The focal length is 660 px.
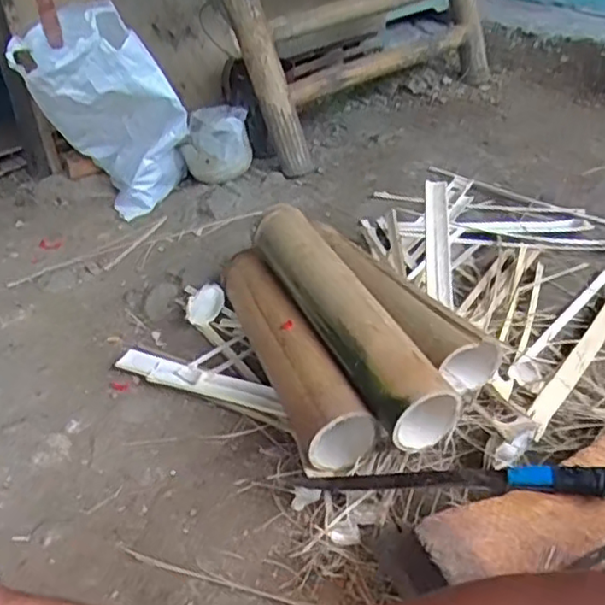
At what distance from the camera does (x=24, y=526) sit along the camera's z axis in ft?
2.889

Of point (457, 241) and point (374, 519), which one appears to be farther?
point (457, 241)

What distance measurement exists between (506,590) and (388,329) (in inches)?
23.11

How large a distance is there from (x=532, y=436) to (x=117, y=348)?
71.1 cm

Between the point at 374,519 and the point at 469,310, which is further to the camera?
the point at 469,310

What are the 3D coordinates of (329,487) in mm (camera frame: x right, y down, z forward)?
(34, 233, 835)

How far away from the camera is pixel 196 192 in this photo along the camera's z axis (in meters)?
1.591

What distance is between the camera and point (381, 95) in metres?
1.950

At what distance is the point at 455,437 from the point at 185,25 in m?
1.272

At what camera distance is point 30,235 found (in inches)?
58.59

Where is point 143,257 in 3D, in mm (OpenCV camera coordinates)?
(-344, -97, 1415)

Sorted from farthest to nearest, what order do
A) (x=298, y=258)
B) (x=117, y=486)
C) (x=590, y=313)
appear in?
1. (x=590, y=313)
2. (x=298, y=258)
3. (x=117, y=486)

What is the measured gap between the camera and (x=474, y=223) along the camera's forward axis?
143.2cm

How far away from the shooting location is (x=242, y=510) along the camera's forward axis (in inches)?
34.54

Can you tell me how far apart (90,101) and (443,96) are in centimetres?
106.0

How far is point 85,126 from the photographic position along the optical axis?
145.4 centimetres

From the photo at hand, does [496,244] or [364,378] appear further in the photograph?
[496,244]

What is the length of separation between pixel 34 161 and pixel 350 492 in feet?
4.259

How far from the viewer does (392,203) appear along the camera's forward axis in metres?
1.492

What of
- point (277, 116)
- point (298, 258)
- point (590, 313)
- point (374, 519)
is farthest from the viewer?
point (277, 116)

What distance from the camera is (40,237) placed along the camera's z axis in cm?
148.2

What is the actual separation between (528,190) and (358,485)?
1.060 meters

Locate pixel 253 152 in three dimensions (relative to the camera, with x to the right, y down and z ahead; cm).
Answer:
(-12.5, -38.2, 166.5)
